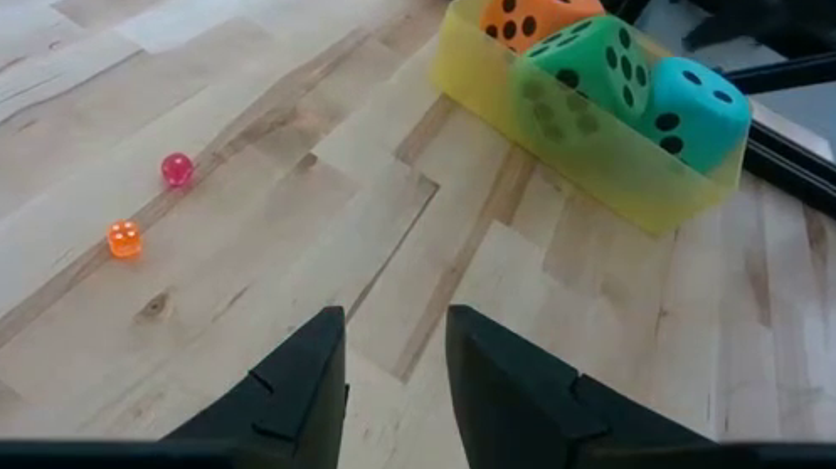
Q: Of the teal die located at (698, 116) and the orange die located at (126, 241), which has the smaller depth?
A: The orange die is in front.
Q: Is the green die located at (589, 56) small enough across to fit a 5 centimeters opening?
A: No
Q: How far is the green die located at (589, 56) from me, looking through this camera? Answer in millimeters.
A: About 394 millimeters from the camera.
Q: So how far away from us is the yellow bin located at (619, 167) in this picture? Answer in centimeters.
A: About 40.6 centimeters from the camera.
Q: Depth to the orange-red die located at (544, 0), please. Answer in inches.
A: It's roughly 17.9 inches from the lens.
